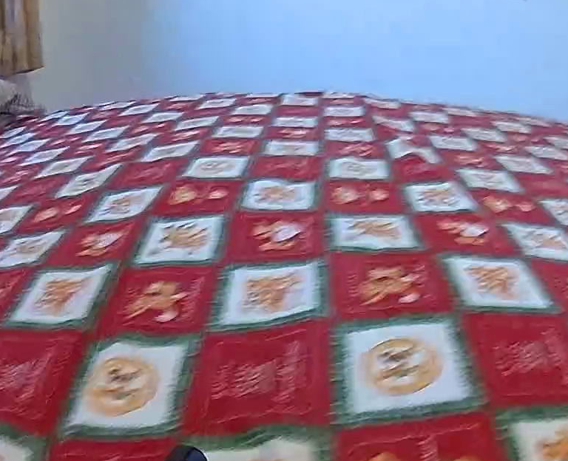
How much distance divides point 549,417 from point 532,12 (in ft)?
6.681

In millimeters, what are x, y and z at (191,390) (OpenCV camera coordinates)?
(-64, 100, 281)

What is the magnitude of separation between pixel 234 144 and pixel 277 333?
1.492 ft

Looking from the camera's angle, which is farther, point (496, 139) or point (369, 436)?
point (496, 139)

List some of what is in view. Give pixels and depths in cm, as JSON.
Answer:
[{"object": "red patchwork quilt", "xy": [271, 281], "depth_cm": 38.2}]

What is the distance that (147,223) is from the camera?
48.5 cm

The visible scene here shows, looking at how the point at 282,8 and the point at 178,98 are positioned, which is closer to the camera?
the point at 178,98

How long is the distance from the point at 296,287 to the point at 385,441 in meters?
0.162

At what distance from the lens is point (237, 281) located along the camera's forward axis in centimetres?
38.5

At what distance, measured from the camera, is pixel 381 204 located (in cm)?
51.6

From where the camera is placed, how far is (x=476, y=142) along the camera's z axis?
798mm

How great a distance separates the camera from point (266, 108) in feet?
3.199

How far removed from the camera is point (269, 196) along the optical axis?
536mm

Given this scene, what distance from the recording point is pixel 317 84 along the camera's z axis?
74.02 inches

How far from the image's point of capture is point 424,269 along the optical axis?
15.06 inches

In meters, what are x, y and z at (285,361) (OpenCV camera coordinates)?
(-0.001, 0.087, 0.296)

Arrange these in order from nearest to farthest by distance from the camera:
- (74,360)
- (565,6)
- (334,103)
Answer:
(74,360), (334,103), (565,6)

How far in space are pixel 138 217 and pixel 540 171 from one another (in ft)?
1.976
